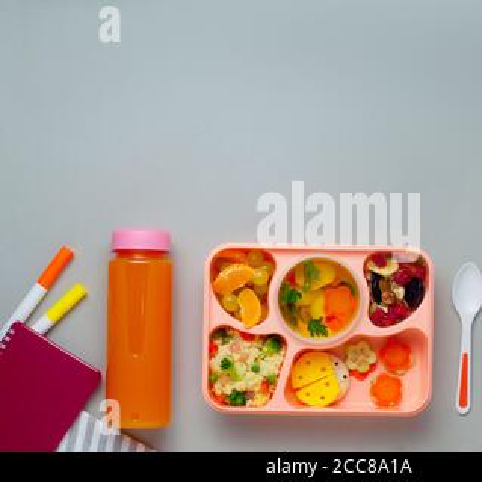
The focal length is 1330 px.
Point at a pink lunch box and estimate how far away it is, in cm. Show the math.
Location: (336, 346)
Endpoints: (206, 313), (429, 352)
Apparent span = √((429 - 206)² + (352 - 313)²) = 226 px
Actual span ≈ 23.1 cm
Depth = focal length × actual span / apparent span = 1330 × 23.1 / 226 = 135.9 cm
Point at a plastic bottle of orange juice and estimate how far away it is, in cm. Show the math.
Location: (139, 328)
Endpoints: (139, 230), (141, 428)
Apparent span = √((141 - 139)² + (428 - 230)²) = 198 px
Actual span ≈ 20.0 cm
Depth = focal length × actual span / apparent span = 1330 × 20.0 / 198 = 134.3 cm
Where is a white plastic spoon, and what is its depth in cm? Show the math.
Location: (467, 313)
Endpoints: (463, 414), (470, 263)
Apparent span = √((470 - 463)² + (414 - 263)²) = 151 px
Actual span ≈ 15.8 cm
Depth = focal length × actual span / apparent span = 1330 × 15.8 / 151 = 139.2 cm
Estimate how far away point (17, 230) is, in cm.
137.9
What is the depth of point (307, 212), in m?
1.379
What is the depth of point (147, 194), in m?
1.380
